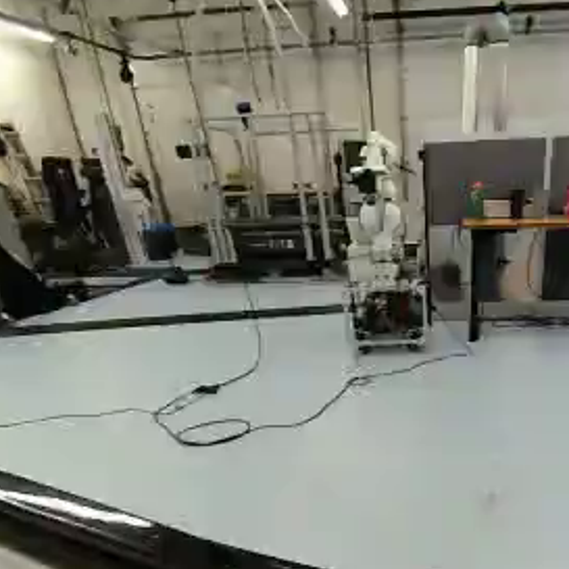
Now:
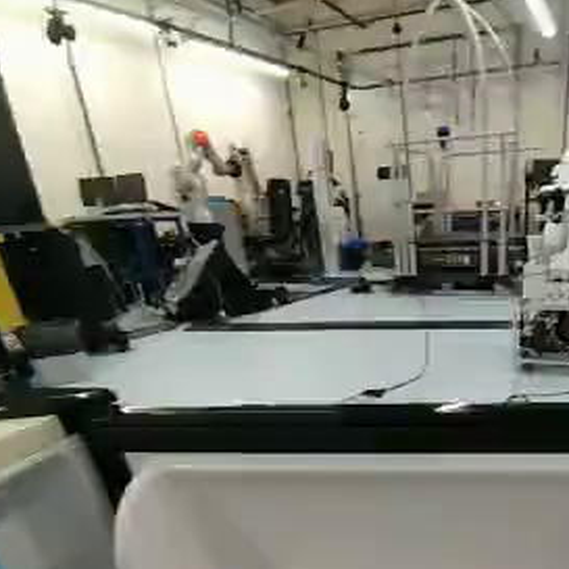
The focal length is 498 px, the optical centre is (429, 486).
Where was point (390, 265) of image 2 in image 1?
[207, 252]
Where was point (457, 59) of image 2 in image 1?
[249, 33]
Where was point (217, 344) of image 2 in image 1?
[4, 353]
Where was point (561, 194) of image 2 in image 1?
[372, 176]
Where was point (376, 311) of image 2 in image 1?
[196, 303]
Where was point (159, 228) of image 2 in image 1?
out of view
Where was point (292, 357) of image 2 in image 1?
[104, 359]
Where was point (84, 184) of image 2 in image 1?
out of view
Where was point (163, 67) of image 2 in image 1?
out of view
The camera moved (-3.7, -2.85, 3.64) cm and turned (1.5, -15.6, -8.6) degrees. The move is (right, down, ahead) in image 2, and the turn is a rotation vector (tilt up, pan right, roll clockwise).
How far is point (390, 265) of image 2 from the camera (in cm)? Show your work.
Match in image 1: (207, 252)
Lens distortion: small
Without the rotation = (207, 252) rotated by (-1.5, 15.6, 8.6) degrees = (389, 265)
Shift in x = 389 - 390 = -1 px, too small to triangulate
Estimated depth ≈ 714.8 cm
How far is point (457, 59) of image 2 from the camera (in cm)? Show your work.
Match in image 1: (249, 33)
Lens distortion: too large to triangulate
Estimated depth ≈ 649.8 cm
